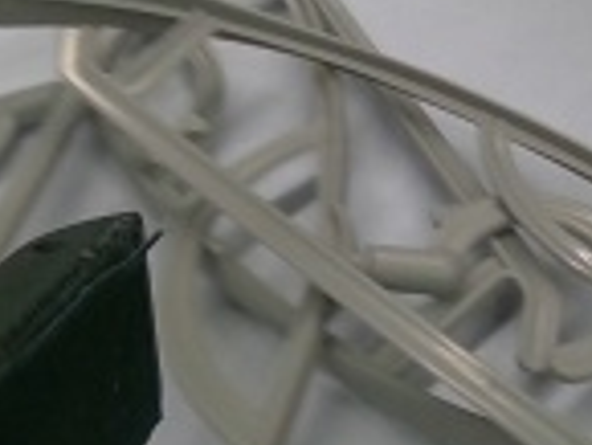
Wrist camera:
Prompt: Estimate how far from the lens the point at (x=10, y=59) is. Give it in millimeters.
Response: About 353 mm

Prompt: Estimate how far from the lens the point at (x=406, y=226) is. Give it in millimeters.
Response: About 282 mm

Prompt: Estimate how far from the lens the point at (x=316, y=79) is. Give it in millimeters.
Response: About 333 mm

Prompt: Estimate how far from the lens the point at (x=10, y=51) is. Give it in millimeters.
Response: About 357 mm

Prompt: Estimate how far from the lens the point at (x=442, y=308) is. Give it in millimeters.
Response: About 245 mm

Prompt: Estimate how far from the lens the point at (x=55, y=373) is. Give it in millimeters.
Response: About 79 mm

